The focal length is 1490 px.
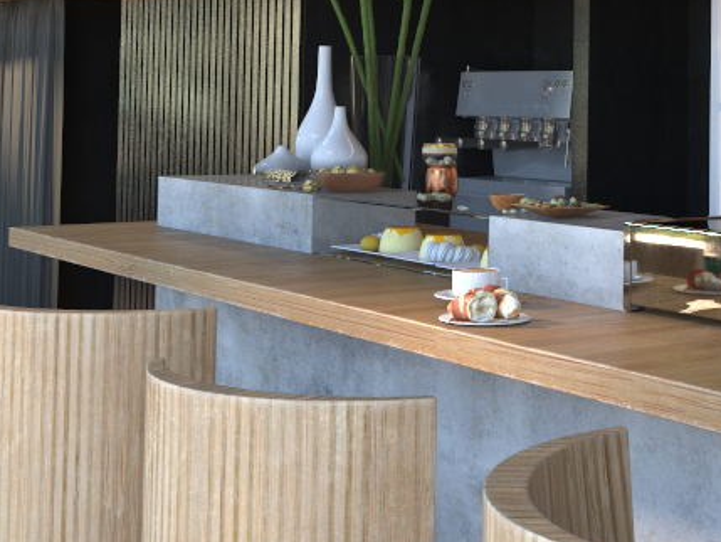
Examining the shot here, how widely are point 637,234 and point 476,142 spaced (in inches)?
142

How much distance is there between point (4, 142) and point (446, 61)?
3916 mm

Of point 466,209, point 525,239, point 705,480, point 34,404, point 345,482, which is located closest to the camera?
point 345,482

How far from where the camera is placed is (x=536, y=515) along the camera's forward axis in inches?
48.8

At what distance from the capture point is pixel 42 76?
9057 millimetres

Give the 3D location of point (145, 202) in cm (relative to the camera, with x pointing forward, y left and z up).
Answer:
(788, 107, 36)

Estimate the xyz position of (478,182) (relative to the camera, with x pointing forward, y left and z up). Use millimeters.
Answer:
(6482, -502, 375)

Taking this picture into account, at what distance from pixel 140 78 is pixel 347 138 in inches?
158

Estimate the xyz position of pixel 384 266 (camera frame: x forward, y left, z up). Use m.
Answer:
(3.64, -0.06, 0.01)

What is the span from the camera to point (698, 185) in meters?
6.02

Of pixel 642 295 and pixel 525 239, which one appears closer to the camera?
pixel 642 295

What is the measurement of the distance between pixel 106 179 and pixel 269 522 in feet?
25.1

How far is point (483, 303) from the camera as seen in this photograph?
2.71 metres

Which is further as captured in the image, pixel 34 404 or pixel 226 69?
pixel 226 69

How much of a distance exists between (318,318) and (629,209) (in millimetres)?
3111

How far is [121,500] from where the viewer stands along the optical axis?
8.05ft

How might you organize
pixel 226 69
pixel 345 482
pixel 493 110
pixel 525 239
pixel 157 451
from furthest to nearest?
pixel 226 69
pixel 493 110
pixel 525 239
pixel 157 451
pixel 345 482

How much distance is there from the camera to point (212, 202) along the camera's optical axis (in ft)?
14.7

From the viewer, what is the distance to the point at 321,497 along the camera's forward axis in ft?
5.67

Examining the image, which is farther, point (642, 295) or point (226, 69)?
point (226, 69)

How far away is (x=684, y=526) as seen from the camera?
2744 mm

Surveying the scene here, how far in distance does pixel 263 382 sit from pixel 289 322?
0.24 metres

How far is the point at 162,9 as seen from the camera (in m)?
7.64
